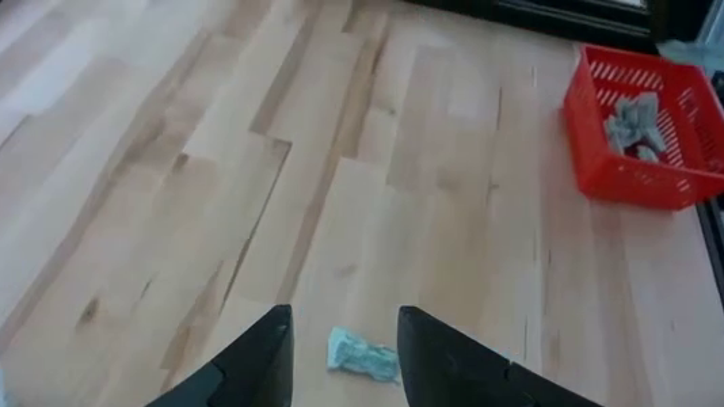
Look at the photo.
Projected onto the approach axis, the distance from the fingertips to the red bin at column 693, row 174 comes to 24.0cm.
The horizontal offset in the image from the tool tip to the red bin is 28.8cm right.
